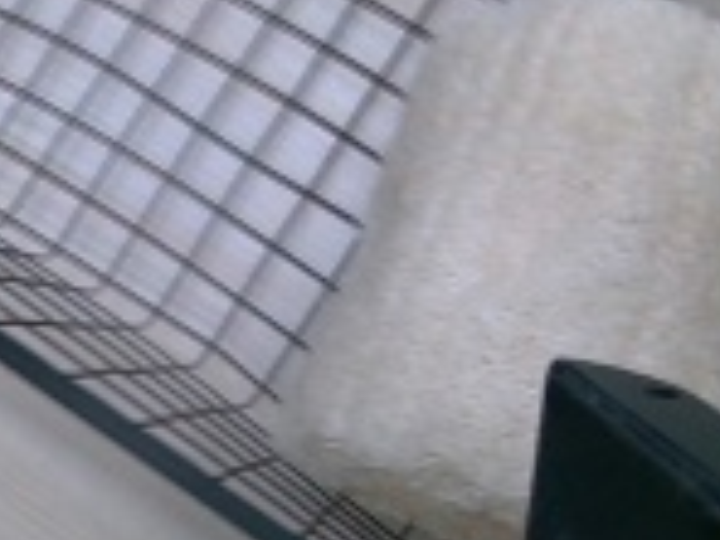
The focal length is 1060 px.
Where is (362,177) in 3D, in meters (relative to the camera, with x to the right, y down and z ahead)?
(-0.001, -0.018, 0.219)

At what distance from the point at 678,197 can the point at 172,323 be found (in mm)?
103

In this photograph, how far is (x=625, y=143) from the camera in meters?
0.154

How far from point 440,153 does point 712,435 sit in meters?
0.081

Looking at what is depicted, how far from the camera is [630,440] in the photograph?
0.089 metres

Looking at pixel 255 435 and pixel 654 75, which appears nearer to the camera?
pixel 654 75

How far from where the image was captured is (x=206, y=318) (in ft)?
0.708

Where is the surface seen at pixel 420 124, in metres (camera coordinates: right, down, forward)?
(0.008, -0.022, 0.170)

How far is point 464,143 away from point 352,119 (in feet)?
0.212

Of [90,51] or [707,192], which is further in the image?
[90,51]

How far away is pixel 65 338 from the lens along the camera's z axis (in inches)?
8.49

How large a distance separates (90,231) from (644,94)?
0.115 m

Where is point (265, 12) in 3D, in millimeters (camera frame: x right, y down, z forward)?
(-21, -54, 227)

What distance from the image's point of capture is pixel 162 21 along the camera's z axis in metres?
0.229

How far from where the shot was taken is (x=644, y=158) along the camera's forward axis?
0.502ft

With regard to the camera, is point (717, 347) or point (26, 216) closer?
point (717, 347)

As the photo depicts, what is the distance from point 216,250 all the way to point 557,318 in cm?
9.1

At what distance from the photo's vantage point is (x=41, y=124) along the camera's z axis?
227 millimetres

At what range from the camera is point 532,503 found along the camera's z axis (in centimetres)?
10.4

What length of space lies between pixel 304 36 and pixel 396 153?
0.209 ft

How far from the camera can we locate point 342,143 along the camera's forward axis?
221 millimetres
